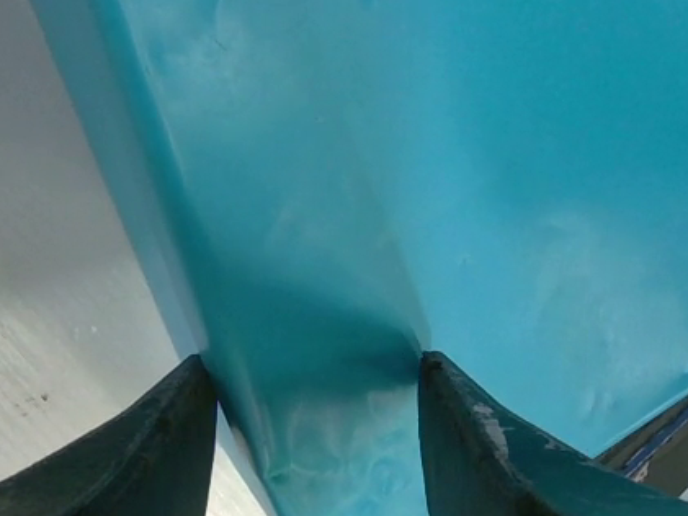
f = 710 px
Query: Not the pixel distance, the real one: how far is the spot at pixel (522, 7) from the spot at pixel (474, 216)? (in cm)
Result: 4.0
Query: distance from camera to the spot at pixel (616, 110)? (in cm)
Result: 15.2
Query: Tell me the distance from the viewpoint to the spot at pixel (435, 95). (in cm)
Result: 12.7
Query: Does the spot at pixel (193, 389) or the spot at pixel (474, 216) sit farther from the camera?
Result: spot at pixel (474, 216)
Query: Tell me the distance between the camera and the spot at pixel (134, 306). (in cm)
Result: 17.7
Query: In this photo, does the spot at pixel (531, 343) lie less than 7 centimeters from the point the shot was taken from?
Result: no
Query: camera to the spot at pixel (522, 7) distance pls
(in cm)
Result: 13.1
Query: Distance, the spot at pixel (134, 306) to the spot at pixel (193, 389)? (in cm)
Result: 6.3
